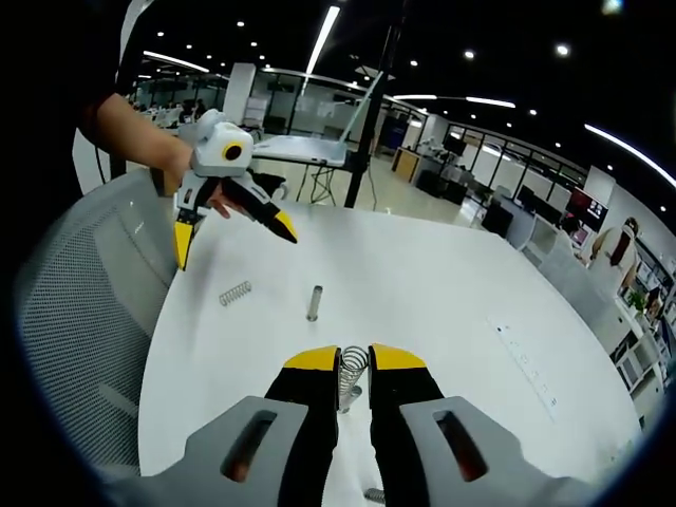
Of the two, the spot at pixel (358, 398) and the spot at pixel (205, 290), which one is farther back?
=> The spot at pixel (205, 290)
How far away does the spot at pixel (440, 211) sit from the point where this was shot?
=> Roughly 13.3 feet
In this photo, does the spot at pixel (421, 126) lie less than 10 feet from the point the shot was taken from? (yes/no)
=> No
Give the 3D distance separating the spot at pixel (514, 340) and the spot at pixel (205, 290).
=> Roughly 1.9 feet
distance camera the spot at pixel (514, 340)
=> Roughly 1.1 feet
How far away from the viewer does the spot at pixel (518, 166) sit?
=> Roughly 14.0 feet
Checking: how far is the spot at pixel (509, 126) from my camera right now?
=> Roughly 13.1 feet
